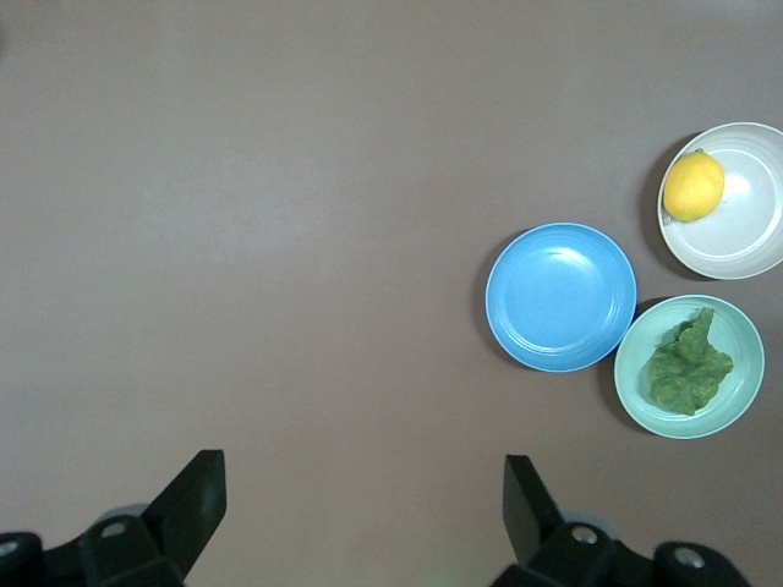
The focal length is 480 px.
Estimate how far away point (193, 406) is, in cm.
67.7
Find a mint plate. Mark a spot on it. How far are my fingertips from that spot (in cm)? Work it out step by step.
Where the fingertips would meet: at (365, 478), depth ≈ 16.4 cm
Mint plate: at (744, 328), depth ≈ 61.9 cm
Ahead = object depth − fingertip depth = 61.9 − 16.4 = 45.5 cm
Right of the fingertips ≈ 47.1 cm
Down from the fingertips ≈ -2.3 cm
Straight-line distance = √(ahead² + right² + down²) = √(45.5² + 47.1² + (-2.3)²) = 65.5 cm
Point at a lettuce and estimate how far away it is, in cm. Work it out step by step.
Position in the image: (689, 368)
Edge pixels: (667, 341), (717, 391)
Apparent size = √((717 − 667)² + (391 − 341)²) = 71 px
Actual size ≈ 9.5 cm
Distance = focal length × actual size / apparent size = 480 × 9.5 / 71 = 64.2 cm
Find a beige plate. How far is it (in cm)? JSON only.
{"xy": [754, 225], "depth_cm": 61.5}
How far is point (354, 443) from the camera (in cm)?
67.7
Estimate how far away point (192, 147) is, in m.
0.63
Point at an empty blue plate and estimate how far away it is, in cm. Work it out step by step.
Position in the image: (562, 296)
Edge pixels: (485, 297), (636, 297)
Apparent size = 636 − 485 = 151 px
Actual size ≈ 19.8 cm
Distance = focal length × actual size / apparent size = 480 × 19.8 / 151 = 62.9 cm
